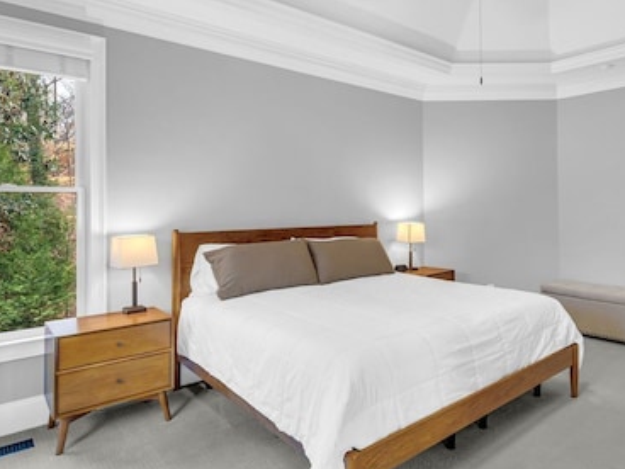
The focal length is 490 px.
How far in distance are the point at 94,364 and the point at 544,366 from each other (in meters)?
2.63

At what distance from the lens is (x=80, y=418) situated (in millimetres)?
3395

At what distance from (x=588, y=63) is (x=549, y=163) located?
1203mm

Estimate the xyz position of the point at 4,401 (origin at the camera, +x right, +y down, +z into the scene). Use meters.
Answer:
(-1.77, 0.96, 3.28)

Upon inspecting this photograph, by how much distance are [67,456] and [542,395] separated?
2890mm

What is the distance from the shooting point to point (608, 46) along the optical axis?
4.06 meters

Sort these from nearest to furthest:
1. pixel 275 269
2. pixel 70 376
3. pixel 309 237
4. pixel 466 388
pixel 466 388 < pixel 70 376 < pixel 275 269 < pixel 309 237

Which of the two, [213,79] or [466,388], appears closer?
[466,388]

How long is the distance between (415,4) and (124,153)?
255cm

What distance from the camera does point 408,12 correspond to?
3.94 m

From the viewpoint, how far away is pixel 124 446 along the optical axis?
3.00 meters

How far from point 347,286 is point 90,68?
7.47 ft

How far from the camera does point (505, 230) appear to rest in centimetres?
517

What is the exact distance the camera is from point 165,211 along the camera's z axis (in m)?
3.75

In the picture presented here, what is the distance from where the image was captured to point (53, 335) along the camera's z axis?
292 cm

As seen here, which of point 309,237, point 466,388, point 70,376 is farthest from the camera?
point 309,237

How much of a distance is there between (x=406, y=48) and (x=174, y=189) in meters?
2.32

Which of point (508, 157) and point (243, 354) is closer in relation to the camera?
point (243, 354)

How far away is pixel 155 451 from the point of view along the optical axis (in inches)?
115

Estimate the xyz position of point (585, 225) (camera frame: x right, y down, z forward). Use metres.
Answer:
(2.98, -0.10, 4.92)

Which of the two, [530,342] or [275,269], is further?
[275,269]

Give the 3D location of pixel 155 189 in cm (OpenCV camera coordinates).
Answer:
(-109, -34, 369)

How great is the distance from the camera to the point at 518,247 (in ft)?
16.9
